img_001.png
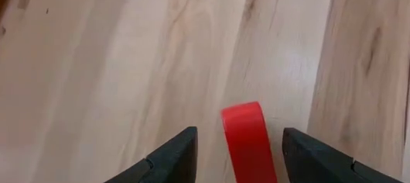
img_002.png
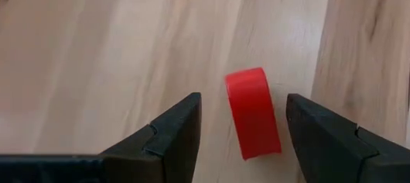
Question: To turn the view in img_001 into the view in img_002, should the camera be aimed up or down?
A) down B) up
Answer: A

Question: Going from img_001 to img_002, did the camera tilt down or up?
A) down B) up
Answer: A

